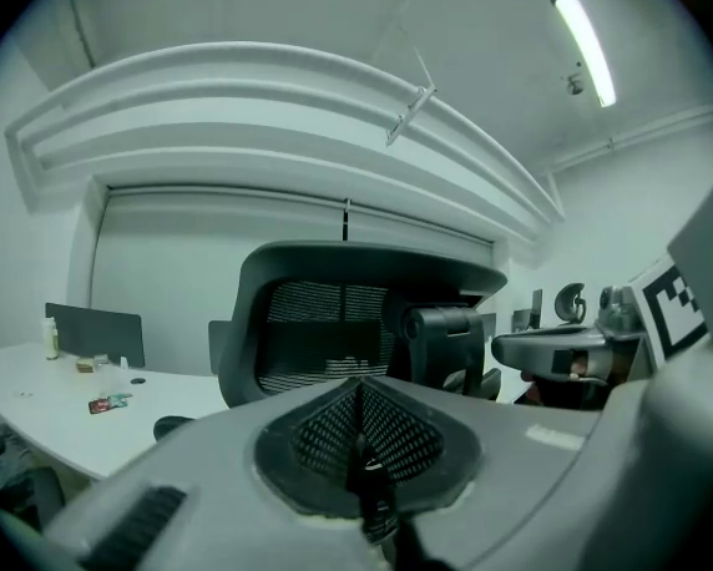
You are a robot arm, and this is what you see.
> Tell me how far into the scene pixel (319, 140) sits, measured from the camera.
approx. 86.5 cm
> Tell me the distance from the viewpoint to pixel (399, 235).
approx. 135.7 cm
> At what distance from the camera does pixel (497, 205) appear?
approx. 145.9 cm
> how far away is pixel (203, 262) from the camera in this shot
approx. 86.1 cm
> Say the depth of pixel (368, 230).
approx. 126.2 cm
